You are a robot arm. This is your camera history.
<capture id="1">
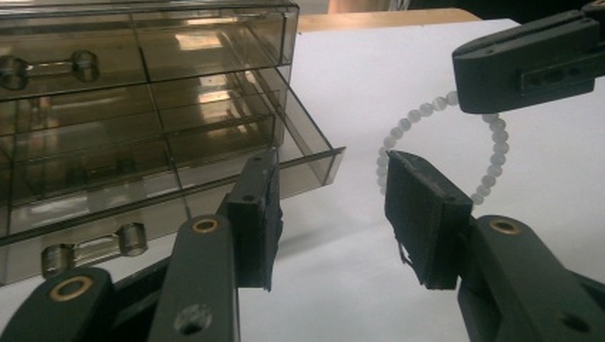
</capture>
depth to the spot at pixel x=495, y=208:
23 centimeters
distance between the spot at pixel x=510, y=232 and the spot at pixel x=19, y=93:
18 centimeters
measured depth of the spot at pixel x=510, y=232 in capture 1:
7 centimeters
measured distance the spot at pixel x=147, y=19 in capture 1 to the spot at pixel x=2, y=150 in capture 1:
10 centimeters
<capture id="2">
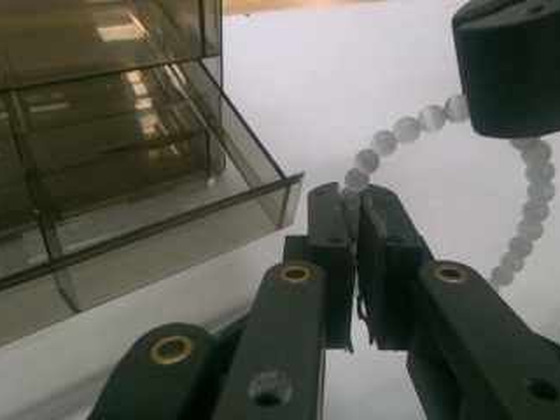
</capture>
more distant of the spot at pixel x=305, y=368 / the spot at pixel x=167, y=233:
the spot at pixel x=167, y=233
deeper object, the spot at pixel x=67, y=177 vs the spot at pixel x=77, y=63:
the spot at pixel x=67, y=177
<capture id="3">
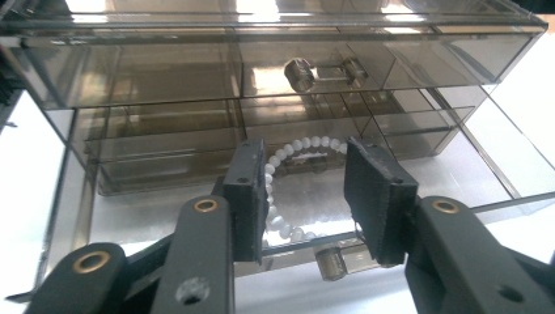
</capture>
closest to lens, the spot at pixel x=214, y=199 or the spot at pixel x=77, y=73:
the spot at pixel x=214, y=199
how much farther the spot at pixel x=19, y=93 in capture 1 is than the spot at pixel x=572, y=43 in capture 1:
2 centimeters
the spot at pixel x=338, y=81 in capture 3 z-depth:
13 centimeters
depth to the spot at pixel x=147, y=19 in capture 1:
14 centimeters
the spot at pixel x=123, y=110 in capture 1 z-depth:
16 centimeters
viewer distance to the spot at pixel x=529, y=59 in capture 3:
34 centimeters
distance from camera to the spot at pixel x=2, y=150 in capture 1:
15 centimeters
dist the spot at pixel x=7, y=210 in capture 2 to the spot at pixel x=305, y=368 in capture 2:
16 centimeters
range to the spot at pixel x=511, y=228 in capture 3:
19 centimeters
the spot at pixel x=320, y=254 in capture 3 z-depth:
11 centimeters
